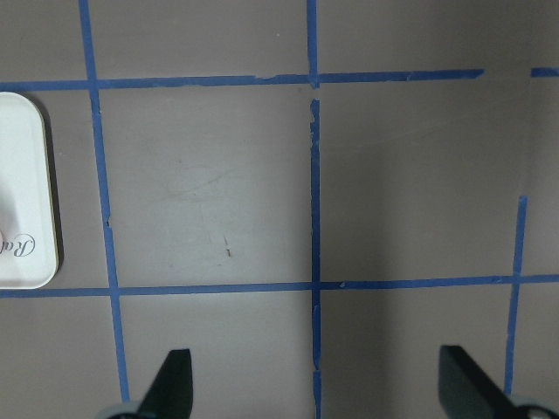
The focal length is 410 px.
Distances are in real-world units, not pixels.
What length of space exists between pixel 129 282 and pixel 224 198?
0.518ft

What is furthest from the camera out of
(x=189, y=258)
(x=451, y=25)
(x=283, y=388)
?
(x=283, y=388)

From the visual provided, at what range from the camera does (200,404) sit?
0.536m

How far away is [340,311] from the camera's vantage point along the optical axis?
1.666ft

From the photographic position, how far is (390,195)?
18.66 inches

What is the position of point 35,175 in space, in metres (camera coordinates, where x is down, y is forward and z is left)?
(-0.039, 0.462, 0.284)

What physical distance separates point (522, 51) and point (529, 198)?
165 mm

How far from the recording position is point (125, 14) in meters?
0.425

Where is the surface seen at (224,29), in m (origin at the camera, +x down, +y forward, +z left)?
(-0.189, 0.429, 0.066)

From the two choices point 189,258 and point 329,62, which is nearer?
point 329,62

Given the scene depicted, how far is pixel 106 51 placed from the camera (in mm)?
433

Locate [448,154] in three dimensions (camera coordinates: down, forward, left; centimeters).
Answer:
(-6.2, 46.3, -18.4)

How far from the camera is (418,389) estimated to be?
53.4 centimetres

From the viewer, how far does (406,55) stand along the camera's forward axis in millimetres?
437

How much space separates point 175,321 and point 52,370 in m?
0.176

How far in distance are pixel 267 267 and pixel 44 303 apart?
27.9 centimetres

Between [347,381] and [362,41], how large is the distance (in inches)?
16.26

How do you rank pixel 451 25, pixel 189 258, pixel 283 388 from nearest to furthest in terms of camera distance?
pixel 451 25 < pixel 189 258 < pixel 283 388

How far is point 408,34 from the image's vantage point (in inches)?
17.01

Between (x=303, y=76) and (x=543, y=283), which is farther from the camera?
(x=543, y=283)

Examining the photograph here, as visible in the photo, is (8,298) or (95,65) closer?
(95,65)

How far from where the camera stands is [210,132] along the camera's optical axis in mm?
456

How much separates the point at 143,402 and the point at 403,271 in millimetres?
428
